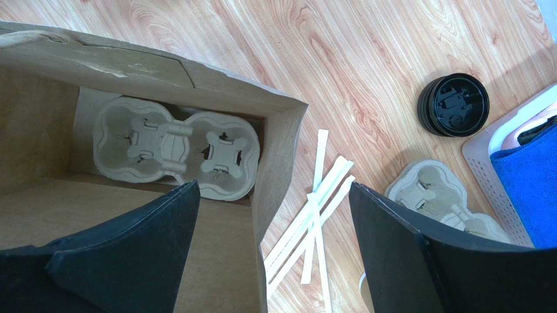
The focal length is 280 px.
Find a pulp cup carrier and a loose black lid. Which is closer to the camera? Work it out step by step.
Pulp cup carrier: pixel (173, 154), depth ≈ 37.3 cm
Loose black lid: pixel (454, 104), depth ≈ 41.1 cm
Comparison: 37.3 < 41.1
Closer to the camera: pulp cup carrier
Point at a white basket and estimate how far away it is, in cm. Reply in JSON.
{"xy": [503, 137], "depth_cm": 34.4}
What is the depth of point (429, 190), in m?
0.433
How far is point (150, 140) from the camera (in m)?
0.381
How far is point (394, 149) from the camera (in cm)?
44.1
